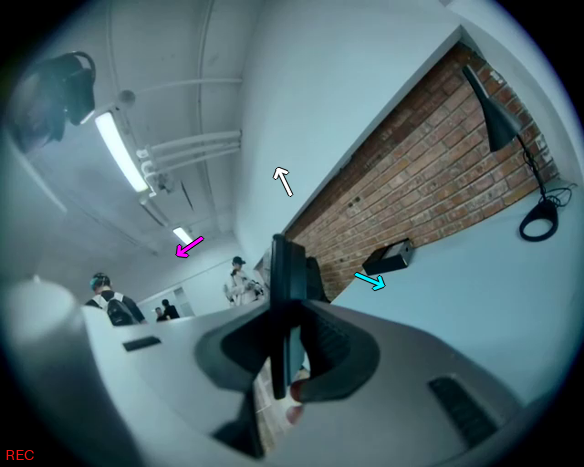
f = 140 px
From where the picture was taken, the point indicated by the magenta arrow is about 351 centimeters away.
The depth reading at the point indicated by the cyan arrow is 54 centimeters.
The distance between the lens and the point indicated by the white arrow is 114 centimeters.
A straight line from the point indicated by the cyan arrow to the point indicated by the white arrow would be 115 centimeters long.
